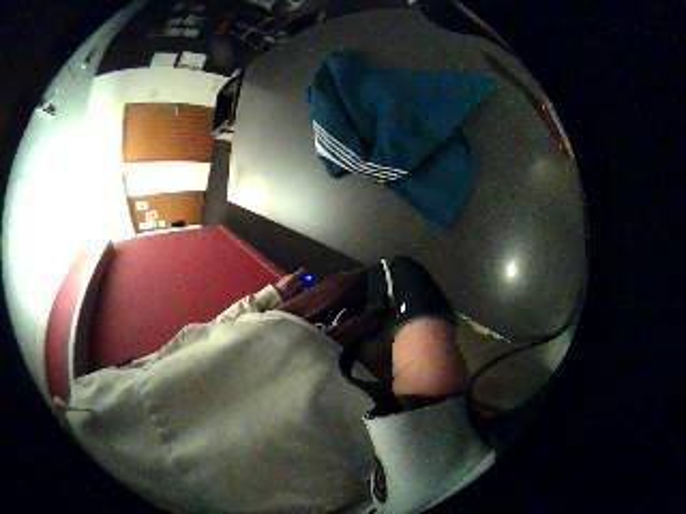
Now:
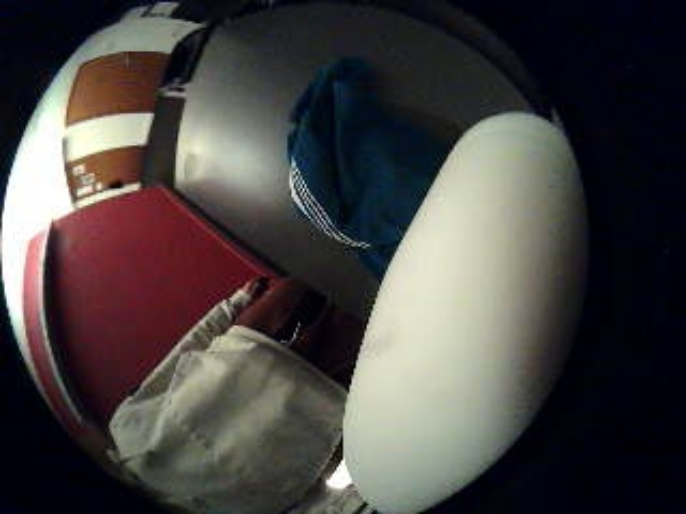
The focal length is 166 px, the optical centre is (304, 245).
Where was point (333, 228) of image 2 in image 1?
[358, 160]
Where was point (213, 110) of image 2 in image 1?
[255, 121]
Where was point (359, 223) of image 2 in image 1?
[381, 152]
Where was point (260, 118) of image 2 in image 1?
[290, 113]
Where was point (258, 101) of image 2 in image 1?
[287, 102]
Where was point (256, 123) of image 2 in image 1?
[287, 117]
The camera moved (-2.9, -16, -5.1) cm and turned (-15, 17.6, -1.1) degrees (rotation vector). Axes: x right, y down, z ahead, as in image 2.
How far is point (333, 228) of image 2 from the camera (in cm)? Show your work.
Same point in image 1: (358, 160)
Lens distortion: too large to triangulate
Depth ≈ 25.4 cm
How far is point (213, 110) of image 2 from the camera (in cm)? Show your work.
Same point in image 1: (255, 121)
Lens distortion: too large to triangulate
Depth ≈ 31.6 cm
